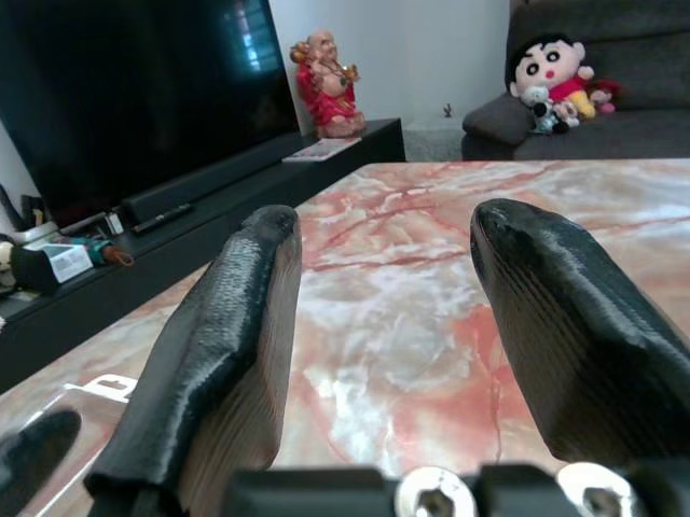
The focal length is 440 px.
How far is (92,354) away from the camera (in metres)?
0.423

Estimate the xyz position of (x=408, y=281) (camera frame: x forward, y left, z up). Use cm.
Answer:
(42.0, -6.4, -2.8)

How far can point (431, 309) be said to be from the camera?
37.1 centimetres

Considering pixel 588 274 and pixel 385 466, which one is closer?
pixel 588 274

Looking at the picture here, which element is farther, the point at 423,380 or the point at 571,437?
the point at 423,380

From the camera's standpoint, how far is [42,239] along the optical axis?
121.3cm

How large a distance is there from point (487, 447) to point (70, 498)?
252 mm

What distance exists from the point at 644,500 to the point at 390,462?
0.215 metres

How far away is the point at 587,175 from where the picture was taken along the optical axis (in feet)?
1.865

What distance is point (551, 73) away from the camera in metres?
1.743

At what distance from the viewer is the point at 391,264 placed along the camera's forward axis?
1.500ft

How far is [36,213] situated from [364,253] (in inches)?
45.16

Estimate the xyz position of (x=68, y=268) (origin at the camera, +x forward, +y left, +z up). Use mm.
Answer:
(1011, 627, -38)

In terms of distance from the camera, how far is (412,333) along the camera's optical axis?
0.348 metres

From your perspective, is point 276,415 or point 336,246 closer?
point 276,415

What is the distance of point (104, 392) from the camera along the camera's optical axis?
0.361m

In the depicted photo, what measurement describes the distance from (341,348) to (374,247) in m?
0.179

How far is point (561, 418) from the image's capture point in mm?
67

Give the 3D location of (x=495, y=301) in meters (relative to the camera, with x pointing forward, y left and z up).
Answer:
(0.086, -0.031, -0.010)

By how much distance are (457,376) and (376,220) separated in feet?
1.000

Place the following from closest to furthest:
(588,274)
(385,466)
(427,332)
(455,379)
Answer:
(588,274)
(385,466)
(455,379)
(427,332)

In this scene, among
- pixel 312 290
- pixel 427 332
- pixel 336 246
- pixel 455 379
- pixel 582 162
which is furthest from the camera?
pixel 582 162

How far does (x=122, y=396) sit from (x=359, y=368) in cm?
19.2
